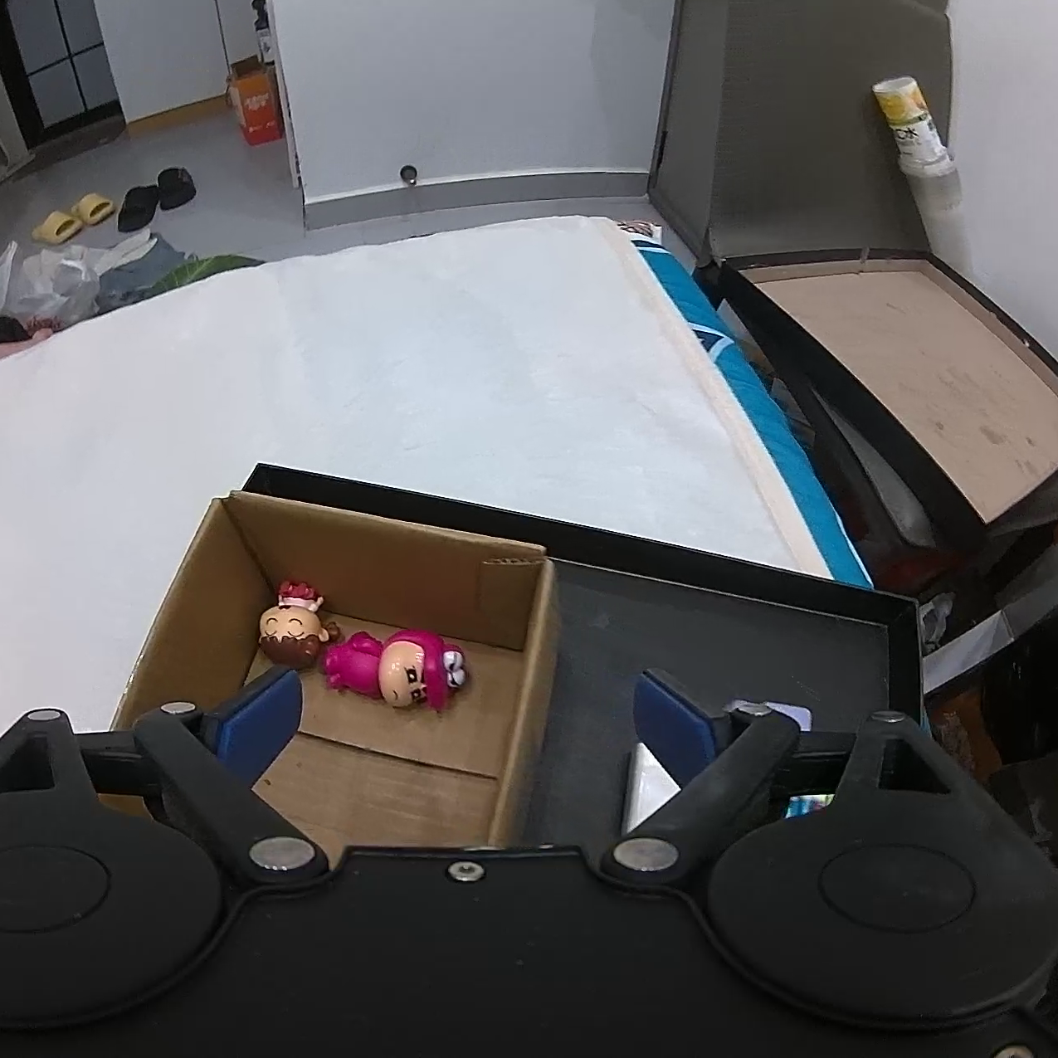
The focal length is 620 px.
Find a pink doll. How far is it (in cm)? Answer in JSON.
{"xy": [408, 670], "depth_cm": 25.5}
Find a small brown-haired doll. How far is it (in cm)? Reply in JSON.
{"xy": [293, 632], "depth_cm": 26.7}
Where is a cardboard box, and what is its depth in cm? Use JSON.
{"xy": [367, 771], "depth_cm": 26.1}
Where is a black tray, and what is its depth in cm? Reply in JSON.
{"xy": [736, 629], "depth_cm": 29.8}
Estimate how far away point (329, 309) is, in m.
0.453
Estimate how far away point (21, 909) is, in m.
0.038
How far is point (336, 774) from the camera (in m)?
0.260
